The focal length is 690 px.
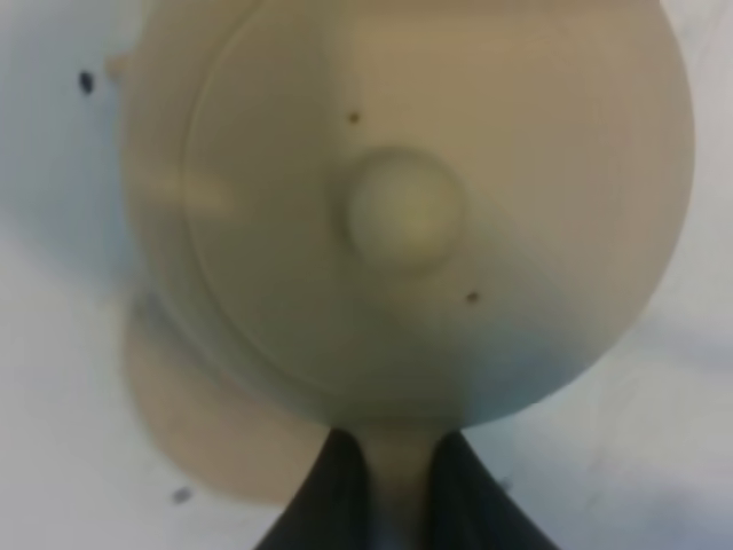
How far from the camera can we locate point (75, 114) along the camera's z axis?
0.848 ft

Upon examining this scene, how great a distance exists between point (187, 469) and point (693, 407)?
0.211 metres

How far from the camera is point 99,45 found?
24.1cm

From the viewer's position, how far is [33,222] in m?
0.288

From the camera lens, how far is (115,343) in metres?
0.300

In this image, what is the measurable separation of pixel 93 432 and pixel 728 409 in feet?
0.862

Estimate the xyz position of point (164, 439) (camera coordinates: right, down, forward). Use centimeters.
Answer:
(-8.9, 7.4, 31.1)

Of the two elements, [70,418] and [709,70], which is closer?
[709,70]

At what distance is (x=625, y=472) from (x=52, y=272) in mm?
243

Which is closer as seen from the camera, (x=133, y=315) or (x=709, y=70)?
(x=709, y=70)

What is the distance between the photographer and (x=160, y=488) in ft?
1.061

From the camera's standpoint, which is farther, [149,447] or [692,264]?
[149,447]

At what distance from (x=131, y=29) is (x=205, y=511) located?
0.210 meters

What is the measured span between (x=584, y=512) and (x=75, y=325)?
22.4cm

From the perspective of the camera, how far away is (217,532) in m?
0.326

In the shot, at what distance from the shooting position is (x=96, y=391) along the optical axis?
12.26 inches

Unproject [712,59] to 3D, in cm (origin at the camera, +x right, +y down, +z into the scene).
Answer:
(9.7, -6.0, 19.6)

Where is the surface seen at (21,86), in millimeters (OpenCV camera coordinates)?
(-126, -68, 258)

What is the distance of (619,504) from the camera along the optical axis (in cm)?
27.0

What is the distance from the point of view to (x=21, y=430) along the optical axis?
33.2 centimetres

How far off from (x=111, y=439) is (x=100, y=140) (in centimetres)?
13.9
